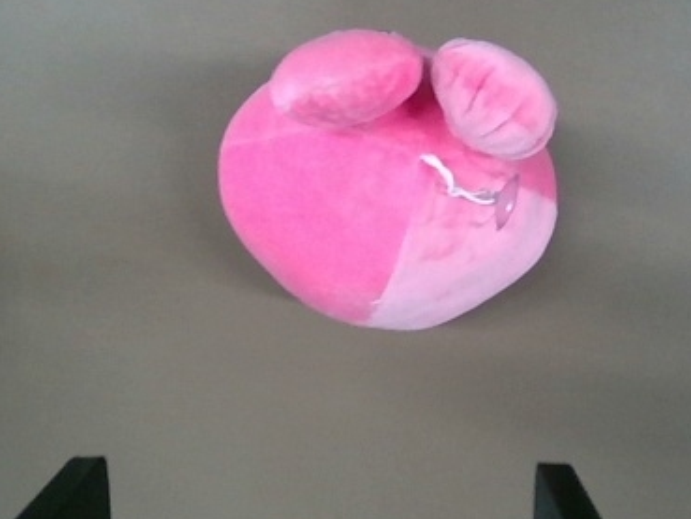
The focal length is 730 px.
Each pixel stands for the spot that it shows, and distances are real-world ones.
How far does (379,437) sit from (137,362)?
17.4 cm

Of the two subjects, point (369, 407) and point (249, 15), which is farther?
point (369, 407)

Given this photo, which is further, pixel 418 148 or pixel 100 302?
pixel 100 302

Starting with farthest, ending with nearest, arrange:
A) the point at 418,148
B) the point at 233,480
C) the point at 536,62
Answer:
the point at 233,480, the point at 536,62, the point at 418,148

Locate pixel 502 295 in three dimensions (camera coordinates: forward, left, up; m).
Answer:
(0.480, -0.105, -0.023)

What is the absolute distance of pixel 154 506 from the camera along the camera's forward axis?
0.533 meters

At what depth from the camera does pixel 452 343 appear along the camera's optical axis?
0.490 m

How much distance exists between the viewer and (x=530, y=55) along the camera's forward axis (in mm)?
441

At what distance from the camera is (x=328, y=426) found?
51.0 centimetres

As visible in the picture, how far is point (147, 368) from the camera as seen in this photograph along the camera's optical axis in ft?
1.664

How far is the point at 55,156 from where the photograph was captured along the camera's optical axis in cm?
47.5

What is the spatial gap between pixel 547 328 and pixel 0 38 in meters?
0.400

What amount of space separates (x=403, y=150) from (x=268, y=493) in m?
0.309

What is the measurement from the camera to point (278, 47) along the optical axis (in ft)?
1.475

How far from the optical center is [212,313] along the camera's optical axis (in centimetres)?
49.5

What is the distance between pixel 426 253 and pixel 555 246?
0.166 m

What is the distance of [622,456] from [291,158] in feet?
1.074

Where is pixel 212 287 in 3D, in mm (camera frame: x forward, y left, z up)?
(491, 88, -18)

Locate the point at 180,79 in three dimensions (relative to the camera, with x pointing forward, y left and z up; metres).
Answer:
(0.458, 0.104, 0.114)

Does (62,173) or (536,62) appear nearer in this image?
(536,62)

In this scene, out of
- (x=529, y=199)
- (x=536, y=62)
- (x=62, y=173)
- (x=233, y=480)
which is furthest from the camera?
(x=233, y=480)

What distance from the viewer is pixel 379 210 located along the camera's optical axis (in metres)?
0.329

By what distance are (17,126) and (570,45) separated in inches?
14.03
